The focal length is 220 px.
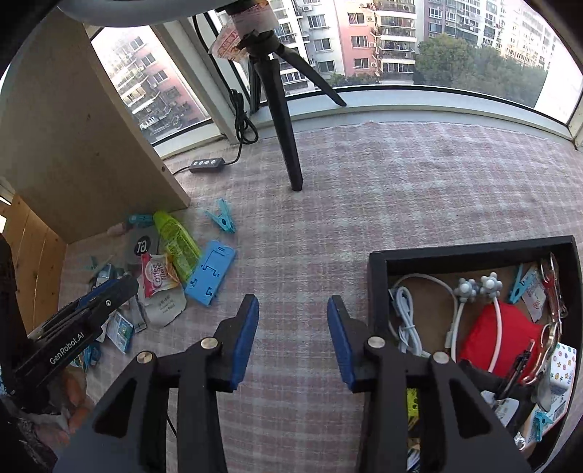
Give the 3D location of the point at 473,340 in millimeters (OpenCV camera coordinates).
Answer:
(166, 90, 140)

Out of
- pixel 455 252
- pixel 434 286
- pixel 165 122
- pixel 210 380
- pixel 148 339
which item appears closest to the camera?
pixel 210 380

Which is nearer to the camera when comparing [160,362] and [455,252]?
[160,362]

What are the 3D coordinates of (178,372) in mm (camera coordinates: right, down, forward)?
(-42, 48, 64)

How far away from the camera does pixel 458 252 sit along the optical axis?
15.8 cm

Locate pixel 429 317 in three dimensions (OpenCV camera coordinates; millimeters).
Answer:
(136, 74, 183)

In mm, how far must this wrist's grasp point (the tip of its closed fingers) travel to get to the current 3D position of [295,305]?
101

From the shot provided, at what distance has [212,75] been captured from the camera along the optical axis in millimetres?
227

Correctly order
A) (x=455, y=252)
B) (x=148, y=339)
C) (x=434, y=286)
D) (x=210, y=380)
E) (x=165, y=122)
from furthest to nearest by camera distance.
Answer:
(x=165, y=122), (x=148, y=339), (x=434, y=286), (x=455, y=252), (x=210, y=380)

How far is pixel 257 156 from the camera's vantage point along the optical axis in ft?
1.033

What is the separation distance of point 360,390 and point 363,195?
8.83 inches

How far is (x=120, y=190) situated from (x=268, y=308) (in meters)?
0.292

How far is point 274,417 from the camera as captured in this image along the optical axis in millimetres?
185

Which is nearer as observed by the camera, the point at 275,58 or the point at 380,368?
the point at 380,368

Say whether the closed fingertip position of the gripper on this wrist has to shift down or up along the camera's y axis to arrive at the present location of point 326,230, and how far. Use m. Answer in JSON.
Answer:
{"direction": "up", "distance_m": 0.049}

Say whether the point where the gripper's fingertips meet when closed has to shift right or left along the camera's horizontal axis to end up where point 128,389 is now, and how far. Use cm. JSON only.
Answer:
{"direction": "left", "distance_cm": 5.6}

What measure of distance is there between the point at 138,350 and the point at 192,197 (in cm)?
25.6

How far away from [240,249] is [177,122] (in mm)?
293

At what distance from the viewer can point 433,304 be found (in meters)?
0.186

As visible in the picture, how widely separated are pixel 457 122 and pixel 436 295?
291 mm

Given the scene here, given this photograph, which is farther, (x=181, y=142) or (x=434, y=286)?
(x=181, y=142)

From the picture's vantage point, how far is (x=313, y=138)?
0.302 m

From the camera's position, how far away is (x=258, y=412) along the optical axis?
7.51 inches

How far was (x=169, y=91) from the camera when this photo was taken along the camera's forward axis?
0.944 feet

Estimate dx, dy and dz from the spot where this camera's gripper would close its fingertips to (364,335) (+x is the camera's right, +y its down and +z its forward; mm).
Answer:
(28, 2, -46)

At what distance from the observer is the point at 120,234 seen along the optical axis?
34.5cm

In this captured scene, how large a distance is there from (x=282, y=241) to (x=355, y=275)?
89 mm
